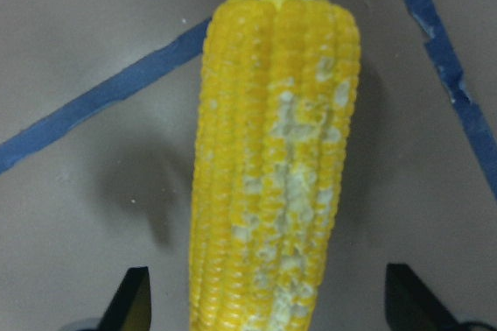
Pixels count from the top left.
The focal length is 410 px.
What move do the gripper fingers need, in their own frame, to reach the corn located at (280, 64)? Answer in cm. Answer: right 0.1, up 8.1, back 3.5
